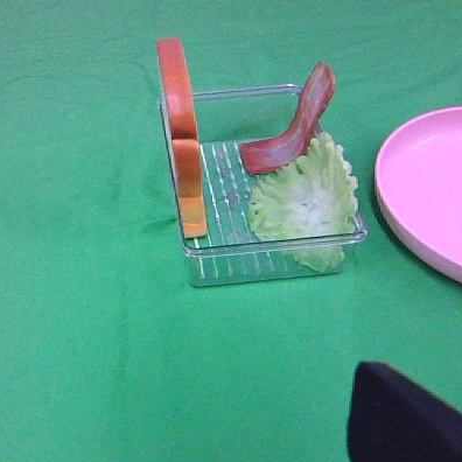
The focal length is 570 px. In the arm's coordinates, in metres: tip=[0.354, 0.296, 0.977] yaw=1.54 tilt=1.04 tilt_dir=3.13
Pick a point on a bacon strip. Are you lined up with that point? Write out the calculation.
Bacon strip: at (294, 123)
Going straight down, the gripper lands: below the picture
Error right in the picture ≈ 0.117 m
Error up in the picture ≈ 0.371 m
Picture right, in the arm's axes = (cos(yaw), sin(yaw)) = (cos(1.54), sin(1.54)) = (0.031, 1.000)
Picture up, in the arm's axes = (-sin(yaw), cos(yaw)) = (-1.000, 0.031)
Move = error right × picture right + error up × picture up = 0.117 × (0.031, 1.000) + 0.371 × (-1.000, 0.031) = (-0.367, 0.129) m
Target = tip + move = (0.354, 0.296) + (-0.367, 0.129) = (-0.013, 0.425) m
Length of the move = √((-0.367)² + 0.129²) = 0.389 m
Lined up (within 0.02 m)? 0.389 ≥ 0.02, so no
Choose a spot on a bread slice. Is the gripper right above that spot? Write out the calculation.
Bread slice: at (180, 118)
Going straight down, the gripper lands: below the picture
Error right in the picture ≈ 0.010 m
Error up in the picture ≈ 0.268 m
Picture right, in the arm's axes = (cos(yaw), sin(yaw)) = (cos(1.54), sin(1.54)) = (0.031, 1.000)
Picture up, in the arm's axes = (-sin(yaw), cos(yaw)) = (-1.000, 0.031)
Move = error right × picture right + error up × picture up = 0.010 × (0.031, 1.000) + 0.268 × (-1.000, 0.031) = (-0.268, 0.018) m
Target = tip + move = (0.354, 0.296) + (-0.268, 0.018) = (0.086, 0.314) m
Length of the move = √((-0.268)² + 0.018²) = 0.269 m
Lined up (within 0.02 m)? 0.269 ≥ 0.02, so no
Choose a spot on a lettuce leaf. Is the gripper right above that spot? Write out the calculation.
Lettuce leaf: at (303, 201)
Going straight down, the gripper lands: below the picture
Error right in the picture ≈ 0.116 m
Error up in the picture ≈ 0.289 m
Picture right, in the arm's axes = (cos(yaw), sin(yaw)) = (cos(1.54), sin(1.54)) = (0.031, 1.000)
Picture up, in the arm's axes = (-sin(yaw), cos(yaw)) = (-1.000, 0.031)
Move = error right × picture right + error up × picture up = 0.116 × (0.031, 1.000) + 0.289 × (-1.000, 0.031) = (-0.285, 0.125) m
Target = tip + move = (0.354, 0.296) + (-0.285, 0.125) = (0.069, 0.421) m
Length of the move = √((-0.285)² + 0.125²) = 0.311 m
Lined up (within 0.02 m)? 0.311 ≥ 0.02, so no
